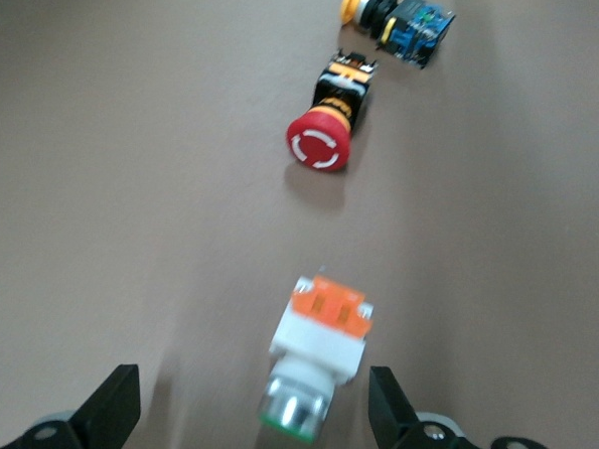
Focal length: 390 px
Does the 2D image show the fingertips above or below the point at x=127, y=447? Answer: above
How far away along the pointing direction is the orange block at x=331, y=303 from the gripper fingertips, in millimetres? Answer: 14
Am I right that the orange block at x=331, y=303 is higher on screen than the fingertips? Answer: yes
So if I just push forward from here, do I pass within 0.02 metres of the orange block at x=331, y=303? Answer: no
